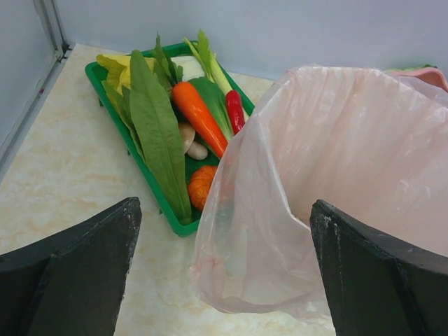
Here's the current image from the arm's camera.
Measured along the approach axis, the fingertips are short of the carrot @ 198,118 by 294 mm.
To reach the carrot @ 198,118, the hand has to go left.
